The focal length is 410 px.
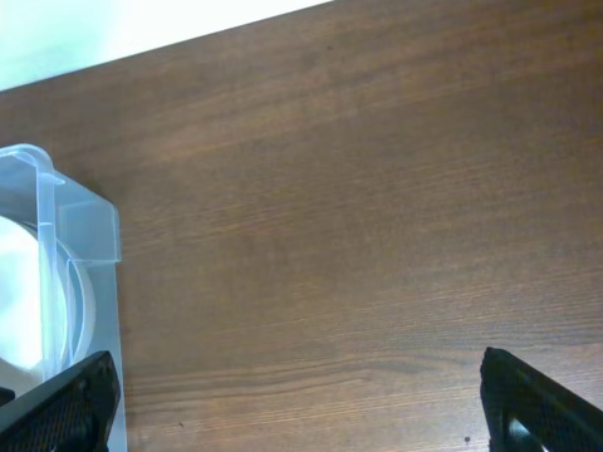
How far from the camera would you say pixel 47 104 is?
0.503m

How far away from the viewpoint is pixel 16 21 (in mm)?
419

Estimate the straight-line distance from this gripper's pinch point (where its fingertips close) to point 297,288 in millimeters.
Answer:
332

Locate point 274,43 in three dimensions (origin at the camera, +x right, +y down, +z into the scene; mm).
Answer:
(-32, -215, 476)

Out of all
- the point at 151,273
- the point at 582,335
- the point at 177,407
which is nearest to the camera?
the point at 582,335

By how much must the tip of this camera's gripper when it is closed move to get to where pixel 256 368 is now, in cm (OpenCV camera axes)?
(-4.3, 11.2, 32.2)

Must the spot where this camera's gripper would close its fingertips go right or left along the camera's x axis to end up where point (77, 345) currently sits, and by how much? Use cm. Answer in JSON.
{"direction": "left", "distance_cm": 19.4}

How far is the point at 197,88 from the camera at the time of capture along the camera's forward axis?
18.87 inches

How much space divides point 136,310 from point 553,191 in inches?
17.79

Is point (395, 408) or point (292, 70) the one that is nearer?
point (395, 408)

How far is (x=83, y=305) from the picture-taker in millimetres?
380

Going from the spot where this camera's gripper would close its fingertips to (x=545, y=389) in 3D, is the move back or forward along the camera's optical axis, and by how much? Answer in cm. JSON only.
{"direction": "back", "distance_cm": 2.1}

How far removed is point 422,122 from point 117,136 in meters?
0.354

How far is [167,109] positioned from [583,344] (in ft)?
1.638

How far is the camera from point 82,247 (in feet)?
1.302

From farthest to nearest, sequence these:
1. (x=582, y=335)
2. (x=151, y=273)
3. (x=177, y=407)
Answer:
(x=151, y=273), (x=177, y=407), (x=582, y=335)

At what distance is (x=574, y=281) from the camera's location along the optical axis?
0.394 metres

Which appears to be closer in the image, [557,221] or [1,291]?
[557,221]

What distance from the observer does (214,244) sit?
1.459 feet

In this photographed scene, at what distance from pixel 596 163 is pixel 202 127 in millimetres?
416

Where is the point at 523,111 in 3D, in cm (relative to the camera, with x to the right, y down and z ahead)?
(23.1, -12.0, 42.8)

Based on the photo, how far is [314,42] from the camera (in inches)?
18.52

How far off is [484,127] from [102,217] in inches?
16.65

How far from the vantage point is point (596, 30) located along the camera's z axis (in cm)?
43.3

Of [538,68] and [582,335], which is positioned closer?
[582,335]

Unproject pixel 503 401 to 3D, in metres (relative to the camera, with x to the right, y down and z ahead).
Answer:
(0.042, 0.037, 0.086)

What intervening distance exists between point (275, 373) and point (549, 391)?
1.207 feet
